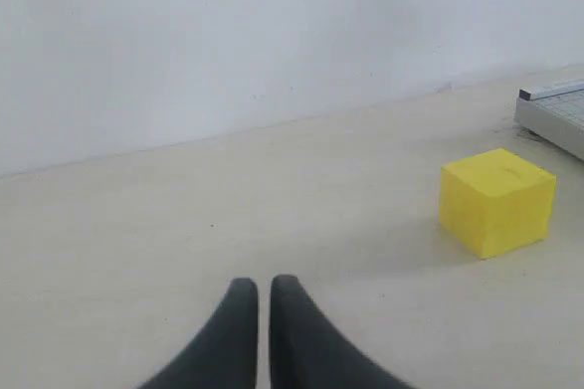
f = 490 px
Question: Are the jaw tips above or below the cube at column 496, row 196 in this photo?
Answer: below

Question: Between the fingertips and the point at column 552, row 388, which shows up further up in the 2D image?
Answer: the fingertips

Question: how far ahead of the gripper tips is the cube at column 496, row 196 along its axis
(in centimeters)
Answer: 24.8 cm

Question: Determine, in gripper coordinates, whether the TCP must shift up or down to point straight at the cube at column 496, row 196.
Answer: down

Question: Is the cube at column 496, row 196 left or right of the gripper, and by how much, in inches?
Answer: 6.8 in to the right

